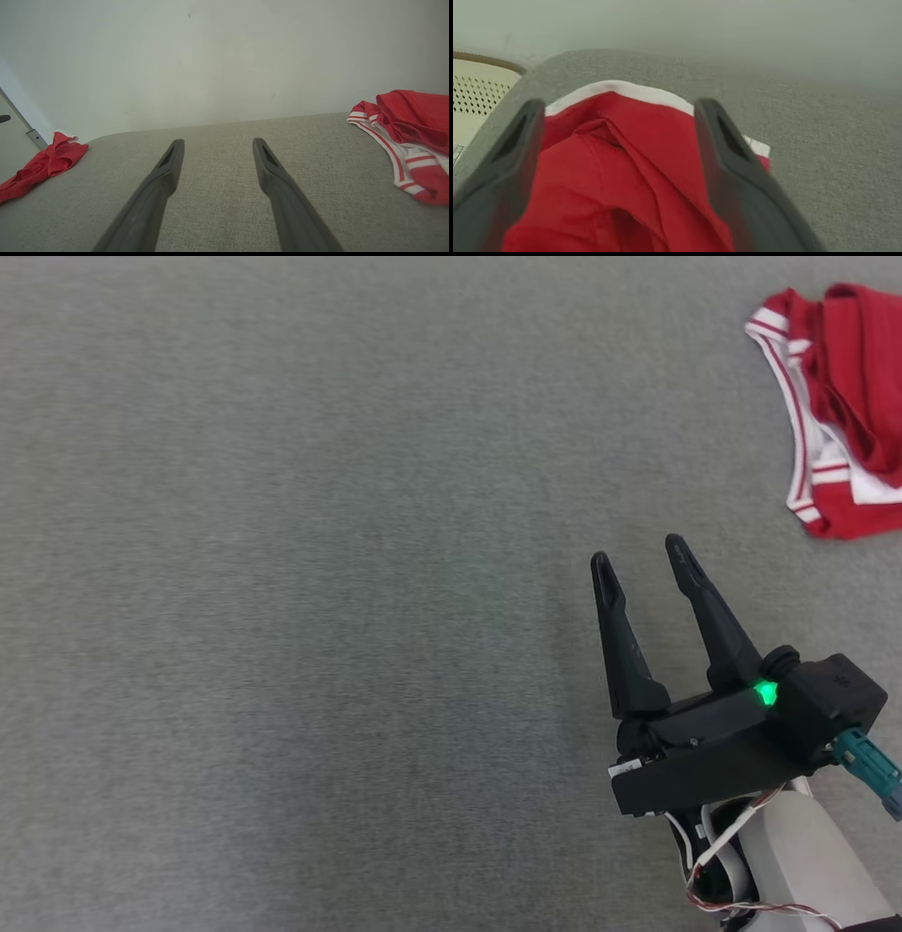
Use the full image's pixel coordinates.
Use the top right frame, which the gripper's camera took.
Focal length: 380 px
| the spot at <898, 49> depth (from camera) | 41.9 cm |
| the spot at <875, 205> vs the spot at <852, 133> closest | the spot at <875, 205> |
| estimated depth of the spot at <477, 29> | 47.6 cm |
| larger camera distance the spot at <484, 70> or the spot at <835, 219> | the spot at <484, 70> |
